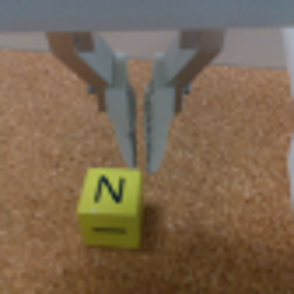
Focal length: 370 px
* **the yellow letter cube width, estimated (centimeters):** 3.4
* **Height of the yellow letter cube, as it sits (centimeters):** 3.6
